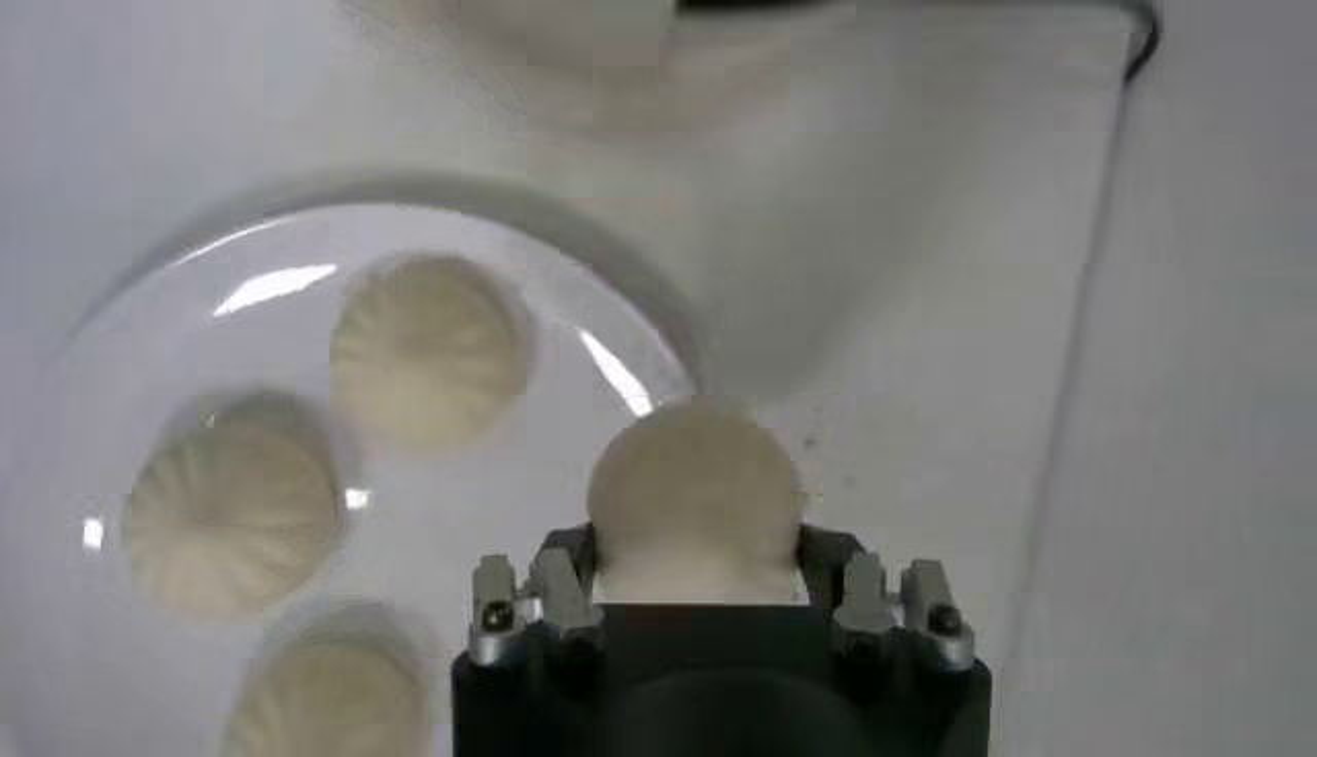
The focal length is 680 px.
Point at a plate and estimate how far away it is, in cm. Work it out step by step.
Pixel: (208, 338)
Endpoints: (307, 210), (362, 632)
Size in pixels = √((362 - 307)² + (632 - 210)²) = 426 px
Physical size ≈ 21.1 cm
Depth = focal length × physical size / size in pixels = 680 × 21.1 / 426 = 33.7 cm
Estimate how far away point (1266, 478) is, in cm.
47.0
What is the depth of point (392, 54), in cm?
34.0
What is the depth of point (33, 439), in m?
0.30
